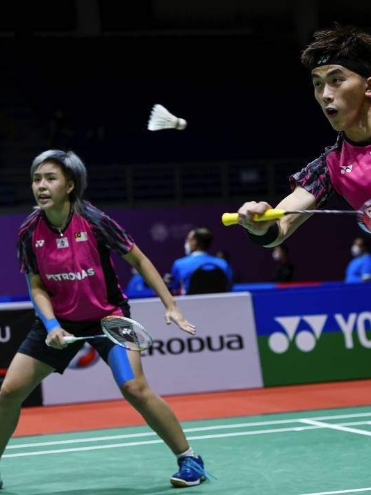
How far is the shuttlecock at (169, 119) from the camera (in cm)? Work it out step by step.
Endpoints: (147, 123), (187, 123)
True size ≈ 18.8 cm
Size in the image = 187 - 147 = 40 px
Focal length ≈ 960 px
Depth = focal length * true size / size in the image = 960 * 18.8 / 40 = 451.2 cm
